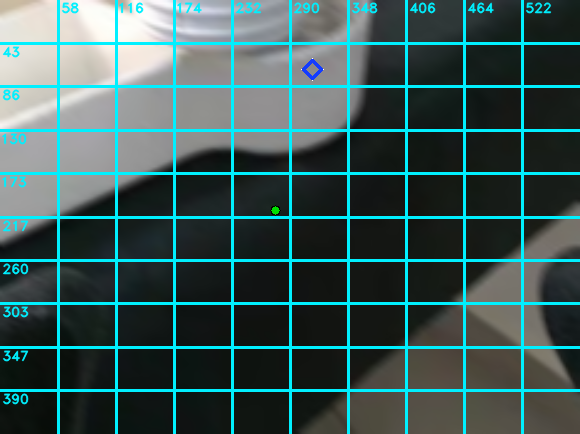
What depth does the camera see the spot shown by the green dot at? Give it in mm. About 220mm
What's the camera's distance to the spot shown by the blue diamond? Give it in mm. About 218mm
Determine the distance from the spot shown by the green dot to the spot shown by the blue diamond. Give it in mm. About 44mm
